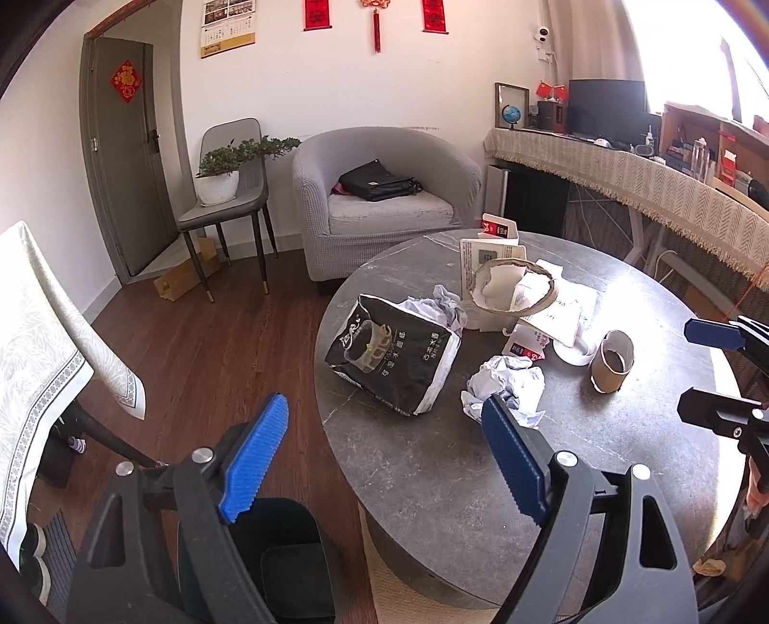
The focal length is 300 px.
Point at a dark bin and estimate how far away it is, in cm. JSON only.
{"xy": [278, 557], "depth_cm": 44.5}
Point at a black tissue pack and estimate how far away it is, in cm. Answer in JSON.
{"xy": [392, 348], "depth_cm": 17.6}
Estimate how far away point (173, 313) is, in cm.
121.2
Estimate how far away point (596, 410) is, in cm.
16.1
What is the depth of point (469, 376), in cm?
19.8
